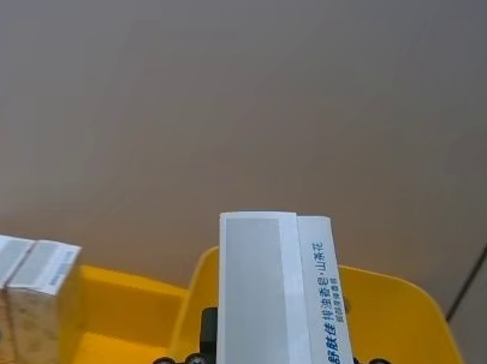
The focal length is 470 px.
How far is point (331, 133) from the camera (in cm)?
35.0
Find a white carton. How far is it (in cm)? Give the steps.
Pixel: (284, 354)
Endpoints: (218, 318), (345, 320)
Apparent size = √((345 − 218)² + (320 − 318)²) = 127 px
Actual size ≈ 3.5 cm
Distance from the camera = focal length × actual size ÷ apparent size = 470 × 3.5 ÷ 127 = 13.0 cm
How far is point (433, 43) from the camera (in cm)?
30.8
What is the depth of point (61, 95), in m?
0.363
